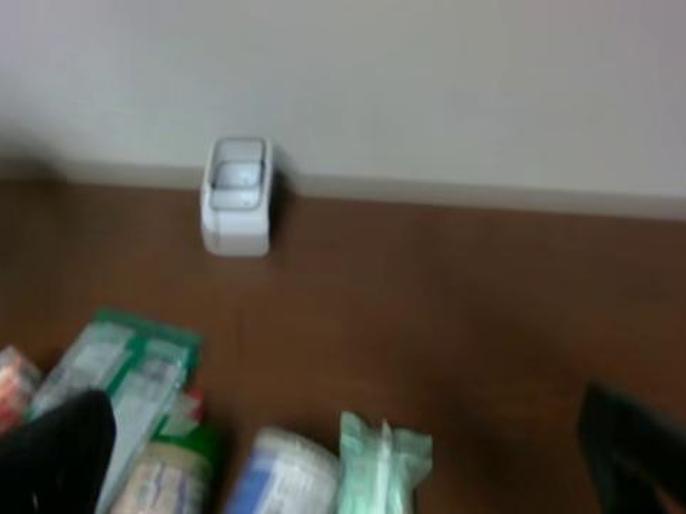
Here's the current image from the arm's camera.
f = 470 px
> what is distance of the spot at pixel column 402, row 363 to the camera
50.4 centimetres
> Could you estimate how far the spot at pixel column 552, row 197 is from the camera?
66.9 centimetres
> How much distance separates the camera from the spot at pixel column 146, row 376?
48.1 centimetres
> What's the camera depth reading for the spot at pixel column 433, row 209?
68.5 centimetres
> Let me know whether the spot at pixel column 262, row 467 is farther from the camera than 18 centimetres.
yes
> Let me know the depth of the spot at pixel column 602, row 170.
62.7 centimetres
